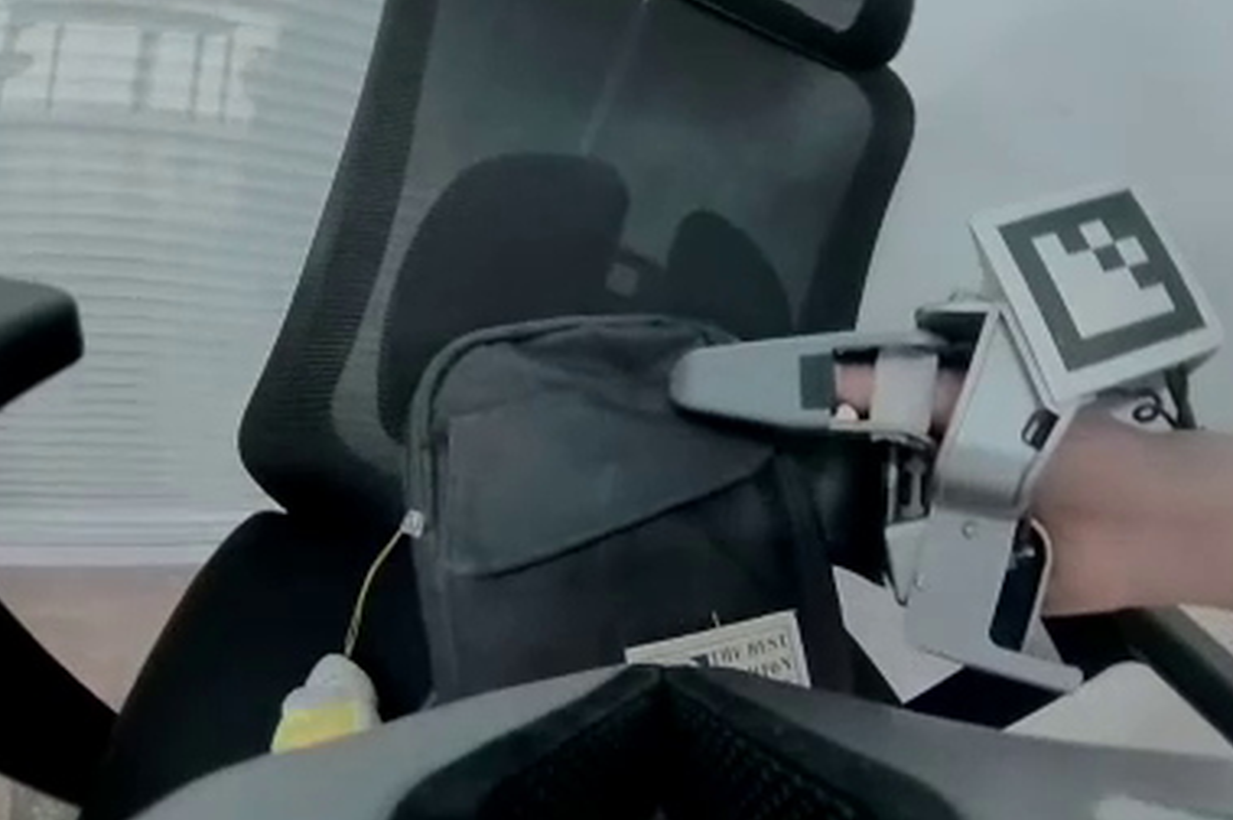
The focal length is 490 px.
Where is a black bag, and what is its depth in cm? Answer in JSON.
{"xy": [596, 519], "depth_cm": 18.0}
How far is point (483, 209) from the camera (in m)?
0.314
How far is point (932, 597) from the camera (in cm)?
13.6
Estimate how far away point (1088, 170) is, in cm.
36.3
